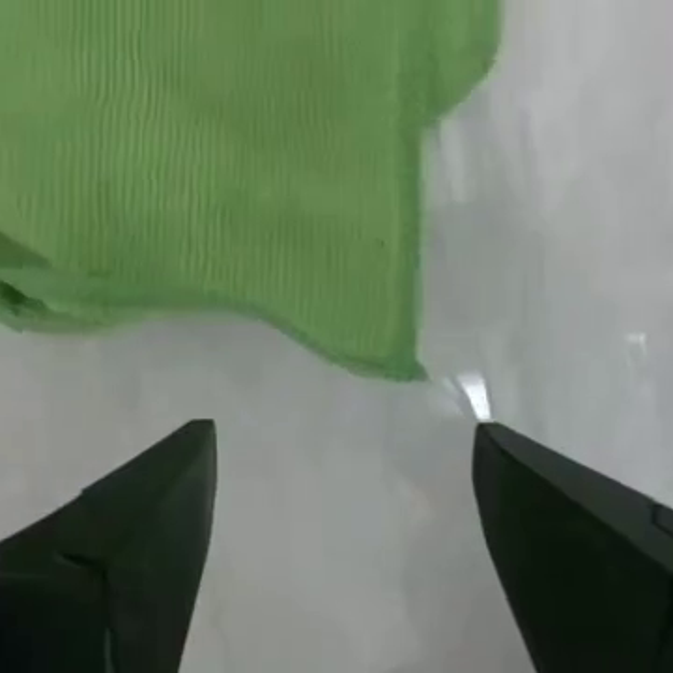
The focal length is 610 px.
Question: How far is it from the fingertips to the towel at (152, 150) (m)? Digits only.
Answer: 0.088

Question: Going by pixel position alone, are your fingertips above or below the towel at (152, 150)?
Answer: below

